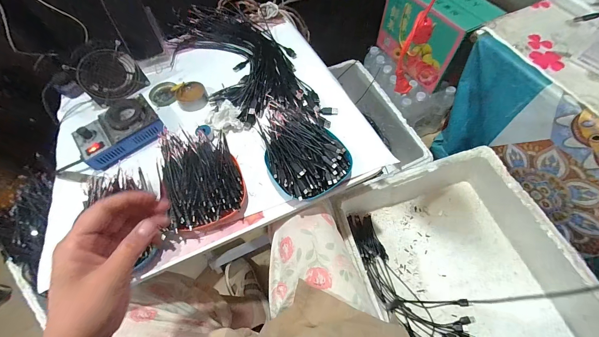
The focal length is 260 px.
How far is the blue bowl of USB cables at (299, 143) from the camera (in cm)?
47.1
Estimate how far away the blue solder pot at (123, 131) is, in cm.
52.1
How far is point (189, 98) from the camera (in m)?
0.572
